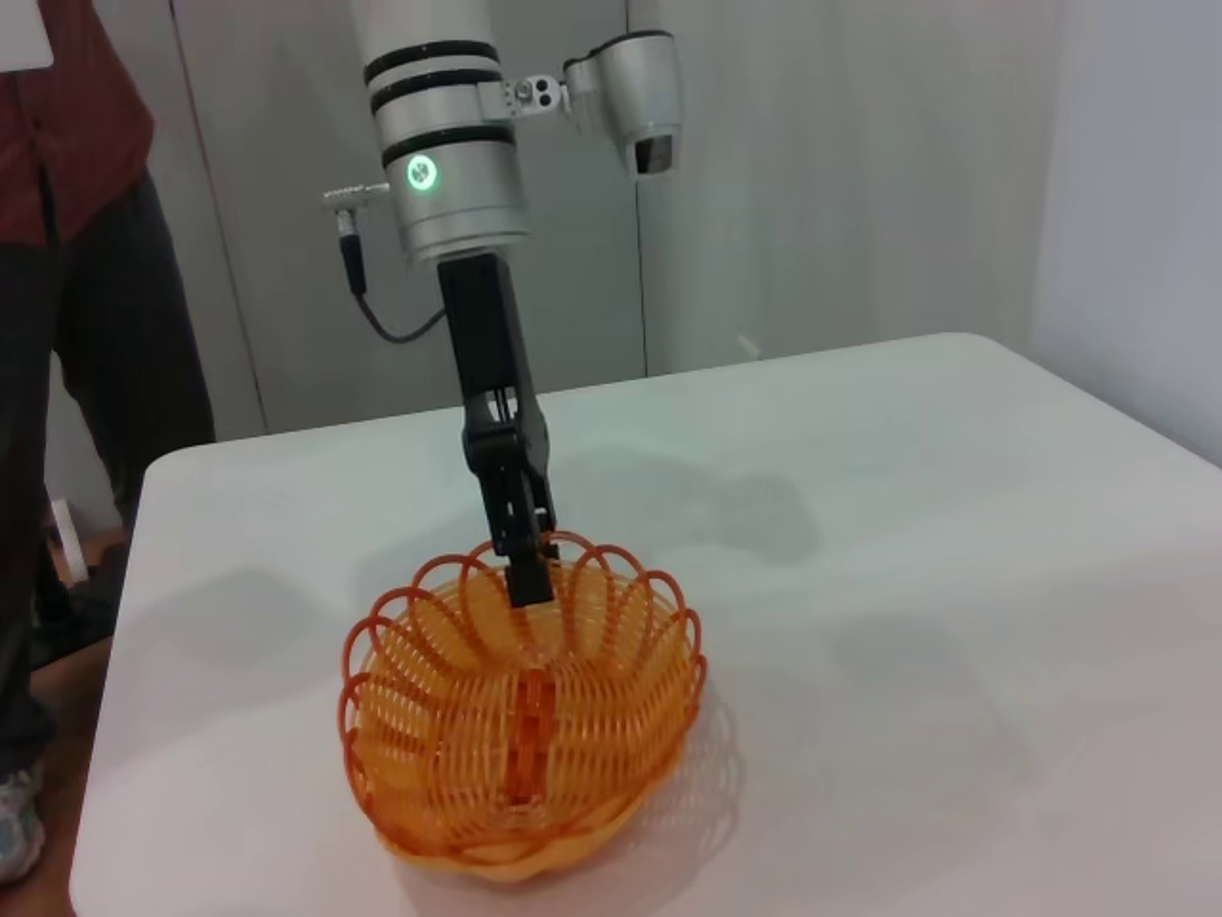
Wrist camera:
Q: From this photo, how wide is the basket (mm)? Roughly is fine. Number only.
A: 143
